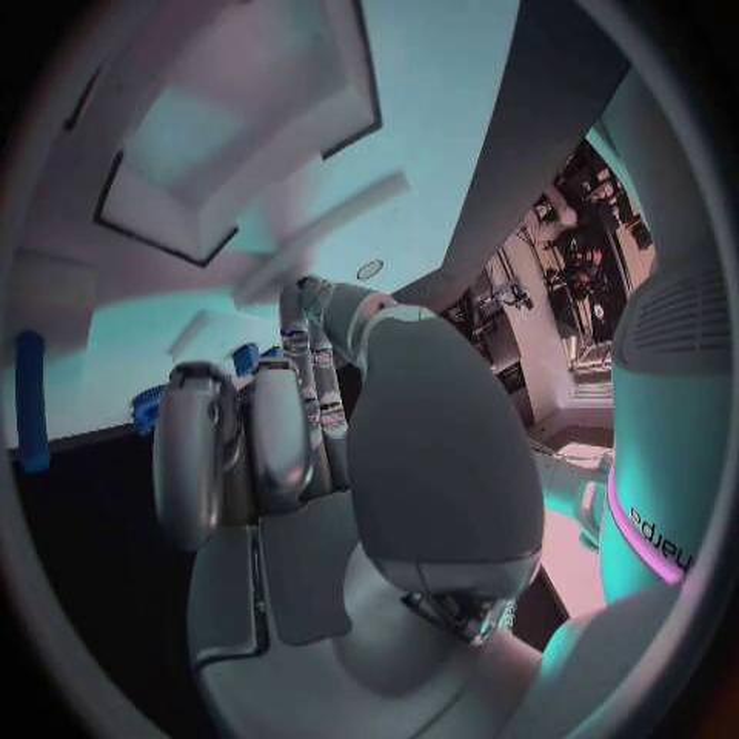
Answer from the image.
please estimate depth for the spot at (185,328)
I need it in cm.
10 cm.
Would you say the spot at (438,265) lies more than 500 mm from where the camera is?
No.
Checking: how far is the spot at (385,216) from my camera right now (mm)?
107 mm.
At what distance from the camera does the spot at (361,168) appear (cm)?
7 cm.
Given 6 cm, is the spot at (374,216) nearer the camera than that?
No.
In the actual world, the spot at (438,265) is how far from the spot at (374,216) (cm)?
16 cm.
